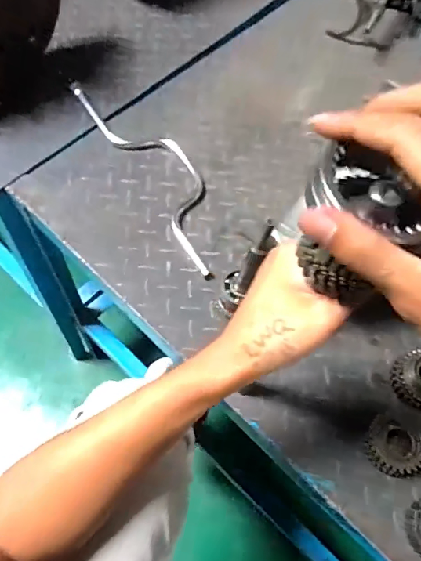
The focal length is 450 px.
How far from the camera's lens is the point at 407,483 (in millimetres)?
493

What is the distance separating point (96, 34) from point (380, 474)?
79.4cm

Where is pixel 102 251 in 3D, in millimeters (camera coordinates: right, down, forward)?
(-145, -36, 591)

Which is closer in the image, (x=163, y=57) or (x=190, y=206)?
(x=190, y=206)

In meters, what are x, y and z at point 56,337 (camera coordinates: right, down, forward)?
(-0.421, 0.157, 1.181)

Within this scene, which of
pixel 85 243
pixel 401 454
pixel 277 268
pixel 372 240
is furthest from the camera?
pixel 85 243

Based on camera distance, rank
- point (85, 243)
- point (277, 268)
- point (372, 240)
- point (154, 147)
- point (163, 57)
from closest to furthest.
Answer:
point (372, 240) < point (277, 268) < point (85, 243) < point (154, 147) < point (163, 57)

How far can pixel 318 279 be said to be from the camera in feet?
0.918

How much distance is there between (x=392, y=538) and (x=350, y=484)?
7.1 cm

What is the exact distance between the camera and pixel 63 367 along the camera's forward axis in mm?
1187

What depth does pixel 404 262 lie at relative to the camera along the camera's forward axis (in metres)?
0.211

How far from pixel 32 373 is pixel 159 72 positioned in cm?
82.5

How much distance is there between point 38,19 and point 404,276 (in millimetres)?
646

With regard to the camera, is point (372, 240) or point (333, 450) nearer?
point (372, 240)

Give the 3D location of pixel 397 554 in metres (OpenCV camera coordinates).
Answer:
(0.202, 0.296, 0.461)

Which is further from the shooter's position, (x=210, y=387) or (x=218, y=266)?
(x=218, y=266)

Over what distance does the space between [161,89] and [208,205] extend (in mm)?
224

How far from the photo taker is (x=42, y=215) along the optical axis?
601 millimetres

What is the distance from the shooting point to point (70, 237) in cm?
59.0

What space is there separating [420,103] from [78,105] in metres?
0.593

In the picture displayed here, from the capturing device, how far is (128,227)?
0.615 metres

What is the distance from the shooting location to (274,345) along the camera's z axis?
0.988 feet

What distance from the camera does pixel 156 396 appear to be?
0.321 meters
